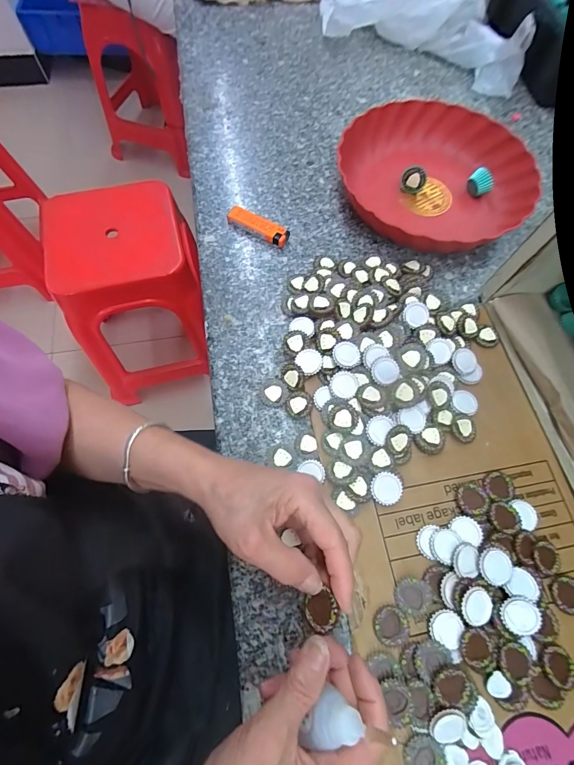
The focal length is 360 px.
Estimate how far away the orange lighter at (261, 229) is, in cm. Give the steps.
Opposite edges: (228, 211), (287, 240)
Real size ≈ 8.1 cm
Size in pixels = √((287 - 228)² + (240 - 211)²) = 66 px
Distance = focal length · real size / size in pixels = 360 · 8.1 / 66 = 44.2 cm
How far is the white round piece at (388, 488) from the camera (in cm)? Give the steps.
Opposite edges: (386, 471), (386, 506)
Real size ≈ 3.2 cm
Size in pixels = 506 - 471 = 35 px
Distance = focal length · real size / size in pixels = 360 · 3.2 / 35 = 32.9 cm
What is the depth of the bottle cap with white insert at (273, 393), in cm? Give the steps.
Opposite edges: (274, 377), (274, 406)
Real size ≈ 2.9 cm
Size in pixels = 406 - 377 = 29 px
Distance = focal length · real size / size in pixels = 360 · 2.9 / 29 = 36.0 cm
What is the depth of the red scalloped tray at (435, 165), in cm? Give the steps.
Opposite edges: (340, 175), (540, 176)
Real size ≈ 25.8 cm
Size in pixels = √((540 - 340)² + (176 - 175)²) = 200 px
Distance = focal length · real size / size in pixels = 360 · 25.8 / 200 = 46.4 cm
